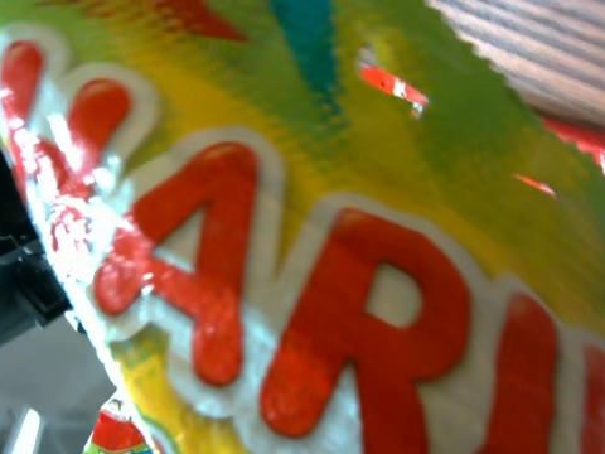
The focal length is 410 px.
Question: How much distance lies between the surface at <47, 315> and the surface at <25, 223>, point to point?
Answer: Going straight from the surface at <47, 315> to the surface at <25, 223> covers 150 millimetres.

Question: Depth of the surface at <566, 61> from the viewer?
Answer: Seen from the camera, the surface at <566, 61> lies at a depth of 127 millimetres.

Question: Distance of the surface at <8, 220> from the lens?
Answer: The distance from the camera to the surface at <8, 220> is 201 millimetres.

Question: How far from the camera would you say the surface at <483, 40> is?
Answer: The surface at <483, 40> sits 142 millimetres from the camera.

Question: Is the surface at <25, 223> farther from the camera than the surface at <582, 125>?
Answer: Yes

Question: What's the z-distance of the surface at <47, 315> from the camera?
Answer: The surface at <47, 315> appears at a camera distance of 322 millimetres.

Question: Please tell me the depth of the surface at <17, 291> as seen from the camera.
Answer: Looking through the camera, the surface at <17, 291> is about 298 millimetres away.

